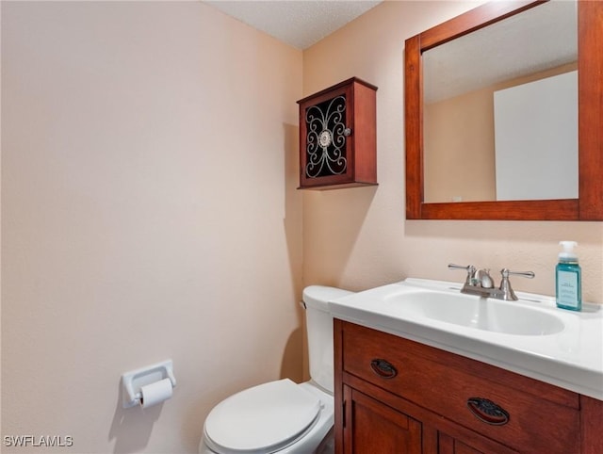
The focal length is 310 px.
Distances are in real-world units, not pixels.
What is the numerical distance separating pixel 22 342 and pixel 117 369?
321 mm

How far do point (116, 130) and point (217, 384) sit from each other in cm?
120

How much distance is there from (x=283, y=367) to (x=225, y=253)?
751mm

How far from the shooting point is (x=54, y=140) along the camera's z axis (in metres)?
1.06

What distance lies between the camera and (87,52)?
3.70 ft

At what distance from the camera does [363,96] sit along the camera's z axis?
1.39m

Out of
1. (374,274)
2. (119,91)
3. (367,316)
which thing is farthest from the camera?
(374,274)

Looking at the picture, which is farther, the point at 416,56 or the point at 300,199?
the point at 300,199

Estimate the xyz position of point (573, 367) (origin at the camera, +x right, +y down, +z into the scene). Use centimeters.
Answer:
(51, 26, 58)

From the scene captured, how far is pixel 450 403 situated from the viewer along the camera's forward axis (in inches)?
29.5

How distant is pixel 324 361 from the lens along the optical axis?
1.42m

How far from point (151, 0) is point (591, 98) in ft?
5.27

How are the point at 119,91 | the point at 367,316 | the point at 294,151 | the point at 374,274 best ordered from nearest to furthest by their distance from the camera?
the point at 367,316 < the point at 119,91 < the point at 374,274 < the point at 294,151

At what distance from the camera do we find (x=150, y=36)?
1.27 m

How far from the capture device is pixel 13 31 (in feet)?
3.28

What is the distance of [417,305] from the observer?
1137 mm

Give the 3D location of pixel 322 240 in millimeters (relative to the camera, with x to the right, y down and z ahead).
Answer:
(119, 76, 1729)

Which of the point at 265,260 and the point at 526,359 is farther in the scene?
the point at 265,260

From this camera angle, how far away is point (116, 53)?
119cm

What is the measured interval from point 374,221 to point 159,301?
1.02 m

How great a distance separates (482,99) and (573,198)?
48cm

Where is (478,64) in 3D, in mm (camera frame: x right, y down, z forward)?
(672, -618, 1176)

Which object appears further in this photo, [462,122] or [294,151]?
[294,151]
